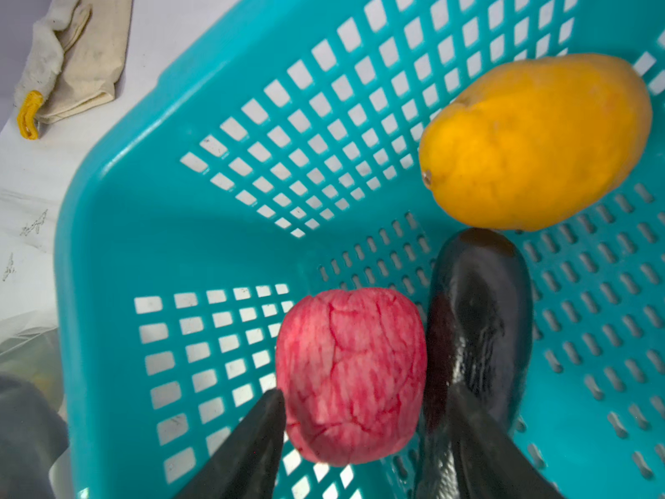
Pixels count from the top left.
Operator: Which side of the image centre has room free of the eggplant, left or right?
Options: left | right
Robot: left
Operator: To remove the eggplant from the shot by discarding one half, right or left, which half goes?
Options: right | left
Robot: right
